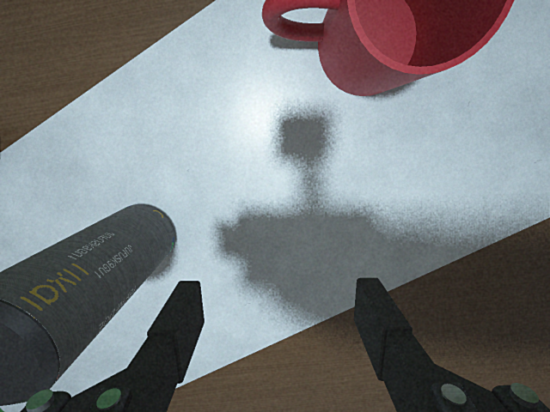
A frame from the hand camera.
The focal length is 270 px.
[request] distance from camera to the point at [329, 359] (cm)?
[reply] I'd say 26.7 centimeters.
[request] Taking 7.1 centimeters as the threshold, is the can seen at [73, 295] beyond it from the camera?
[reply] Yes.
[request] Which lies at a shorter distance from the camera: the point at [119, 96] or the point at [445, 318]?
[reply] The point at [119, 96].
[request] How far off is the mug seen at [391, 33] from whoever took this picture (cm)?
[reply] Looks like 18.5 centimeters.
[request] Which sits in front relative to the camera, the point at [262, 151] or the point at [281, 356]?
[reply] The point at [262, 151] is nearer the lens.
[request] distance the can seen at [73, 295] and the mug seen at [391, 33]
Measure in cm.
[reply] About 24.1 centimeters apart.
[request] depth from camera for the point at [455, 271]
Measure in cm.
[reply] That's 23.8 centimeters.
